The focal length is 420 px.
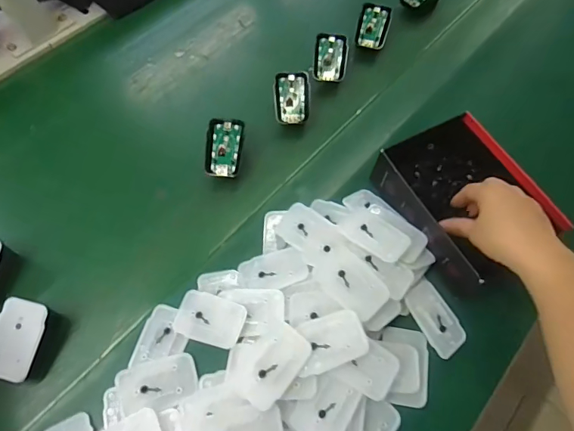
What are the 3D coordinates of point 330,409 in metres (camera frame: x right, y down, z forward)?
(0.038, 0.168, 0.368)

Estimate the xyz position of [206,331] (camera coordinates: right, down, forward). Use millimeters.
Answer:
(-77, 112, 407)

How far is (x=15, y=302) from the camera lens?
0.390m

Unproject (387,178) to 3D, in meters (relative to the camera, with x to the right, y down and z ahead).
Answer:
(0.110, -0.041, 0.463)

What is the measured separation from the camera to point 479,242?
39.7cm

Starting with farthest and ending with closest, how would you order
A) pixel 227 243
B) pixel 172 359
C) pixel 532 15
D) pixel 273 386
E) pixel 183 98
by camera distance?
pixel 532 15 → pixel 183 98 → pixel 227 243 → pixel 172 359 → pixel 273 386

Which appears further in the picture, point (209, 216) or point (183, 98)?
point (183, 98)

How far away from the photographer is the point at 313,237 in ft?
1.436

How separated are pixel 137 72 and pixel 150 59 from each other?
0.035m

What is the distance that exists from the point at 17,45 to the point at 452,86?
2.022ft

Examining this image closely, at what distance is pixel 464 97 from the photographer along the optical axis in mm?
599

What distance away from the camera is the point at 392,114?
0.570m

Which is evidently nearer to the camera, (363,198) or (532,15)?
(363,198)

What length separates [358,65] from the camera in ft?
1.965

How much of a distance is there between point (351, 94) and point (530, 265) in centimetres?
32.1

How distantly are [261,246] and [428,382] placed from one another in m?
0.211

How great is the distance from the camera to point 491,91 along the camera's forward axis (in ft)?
2.002

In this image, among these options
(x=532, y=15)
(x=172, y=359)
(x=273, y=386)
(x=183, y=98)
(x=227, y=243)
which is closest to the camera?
(x=273, y=386)

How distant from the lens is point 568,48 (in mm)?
664

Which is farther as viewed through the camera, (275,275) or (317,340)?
(275,275)

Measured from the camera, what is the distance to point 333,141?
1.764 ft

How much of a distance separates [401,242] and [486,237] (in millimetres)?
78

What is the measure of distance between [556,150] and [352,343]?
1.273ft
